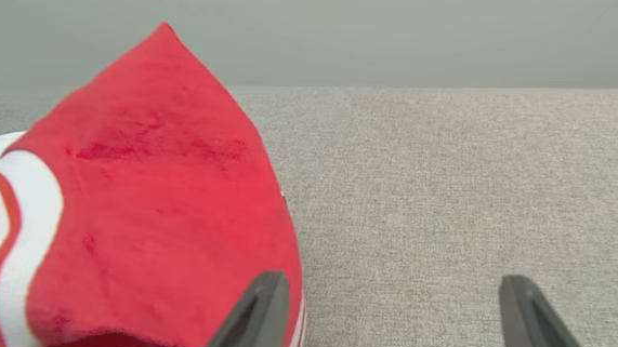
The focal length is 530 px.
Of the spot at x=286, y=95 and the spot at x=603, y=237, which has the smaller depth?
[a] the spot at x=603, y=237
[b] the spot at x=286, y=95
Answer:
a
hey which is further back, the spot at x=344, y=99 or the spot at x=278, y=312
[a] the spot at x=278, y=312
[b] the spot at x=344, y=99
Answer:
b
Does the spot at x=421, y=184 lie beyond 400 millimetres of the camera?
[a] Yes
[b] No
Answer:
b
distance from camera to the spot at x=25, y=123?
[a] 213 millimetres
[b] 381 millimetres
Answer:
b
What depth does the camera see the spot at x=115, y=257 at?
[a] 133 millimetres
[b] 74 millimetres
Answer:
a
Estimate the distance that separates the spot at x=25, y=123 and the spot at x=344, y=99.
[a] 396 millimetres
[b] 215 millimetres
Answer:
b
